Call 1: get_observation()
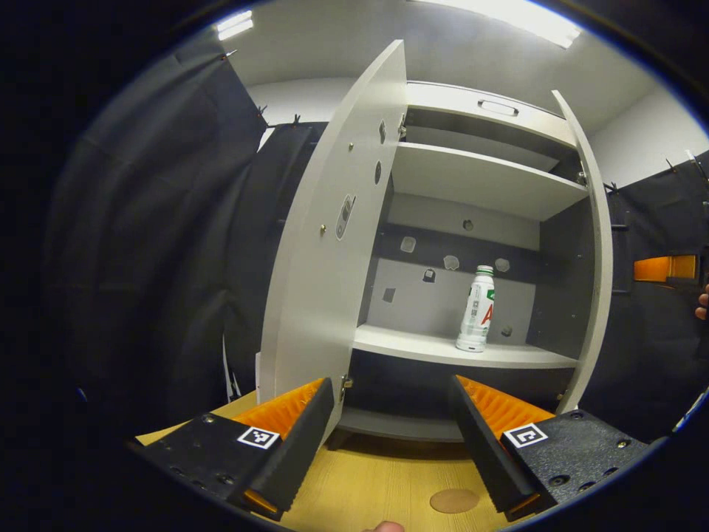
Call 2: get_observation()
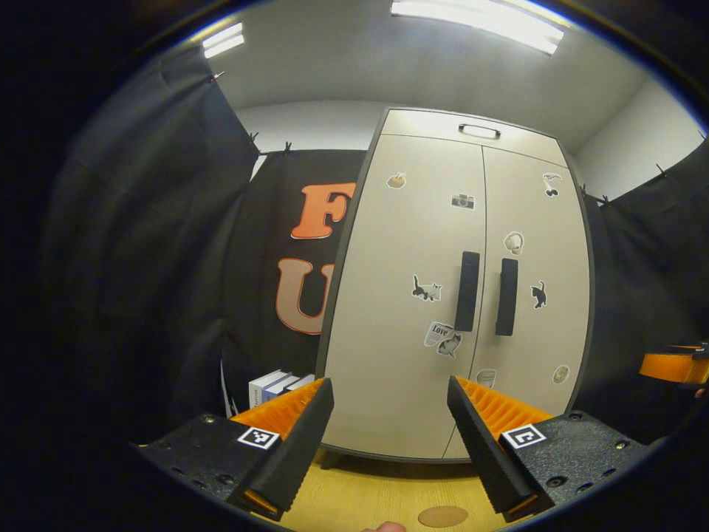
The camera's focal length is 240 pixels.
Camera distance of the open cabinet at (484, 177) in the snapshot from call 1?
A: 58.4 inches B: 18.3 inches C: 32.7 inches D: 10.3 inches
B
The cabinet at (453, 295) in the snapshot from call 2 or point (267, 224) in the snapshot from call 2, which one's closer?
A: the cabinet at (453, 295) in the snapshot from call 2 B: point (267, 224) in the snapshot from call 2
A
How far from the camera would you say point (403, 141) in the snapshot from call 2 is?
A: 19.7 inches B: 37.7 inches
A
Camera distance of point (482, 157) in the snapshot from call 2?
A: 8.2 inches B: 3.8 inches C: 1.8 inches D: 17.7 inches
D
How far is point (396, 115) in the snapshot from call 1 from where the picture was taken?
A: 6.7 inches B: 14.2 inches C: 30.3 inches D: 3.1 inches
B
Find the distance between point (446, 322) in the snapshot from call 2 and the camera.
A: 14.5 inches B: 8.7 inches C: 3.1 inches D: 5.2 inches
A
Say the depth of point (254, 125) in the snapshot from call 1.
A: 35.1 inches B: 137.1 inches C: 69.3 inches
A
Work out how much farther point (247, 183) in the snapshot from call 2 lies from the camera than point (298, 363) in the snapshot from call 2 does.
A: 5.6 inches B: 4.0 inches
A
